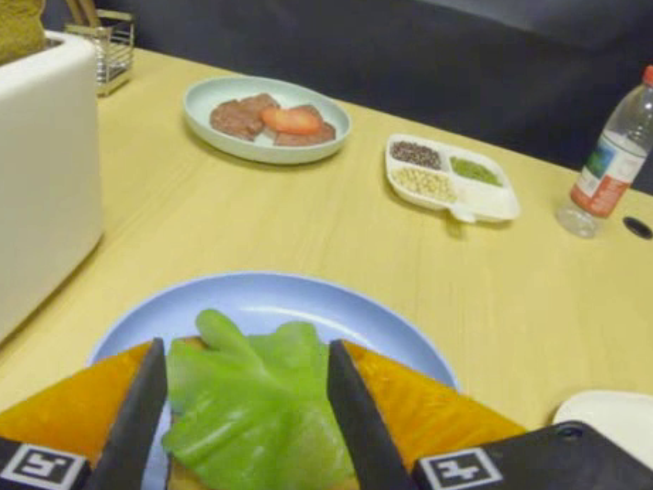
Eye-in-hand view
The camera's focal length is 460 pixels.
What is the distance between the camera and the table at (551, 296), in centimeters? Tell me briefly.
The distance between the lens and the table at (551, 296) is 39.6 centimetres.

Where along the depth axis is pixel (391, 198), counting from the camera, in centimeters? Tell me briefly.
Relative to the camera, pixel (391, 198) sits at a depth of 47.3 centimetres.

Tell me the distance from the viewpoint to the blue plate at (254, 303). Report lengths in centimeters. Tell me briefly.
The camera is separated from the blue plate at (254, 303) by 30.2 centimetres.

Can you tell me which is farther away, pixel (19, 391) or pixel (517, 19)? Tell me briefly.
For pixel (19, 391) versus pixel (517, 19), the deeper object is pixel (517, 19).

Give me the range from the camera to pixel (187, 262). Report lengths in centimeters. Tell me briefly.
Pixel (187, 262) appears at a camera distance of 33.3 centimetres.

